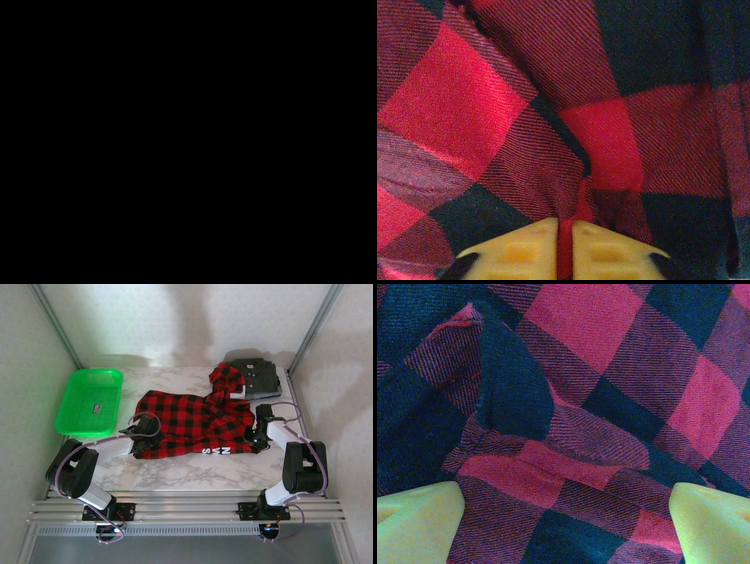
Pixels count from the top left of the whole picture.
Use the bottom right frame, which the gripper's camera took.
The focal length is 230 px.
To reach the plaid cloth seen at 598,401, the hand has to go right.
The forward offset of the plaid cloth seen at 598,401 from the gripper's fingertips along the gripper's axis is 2.6cm.
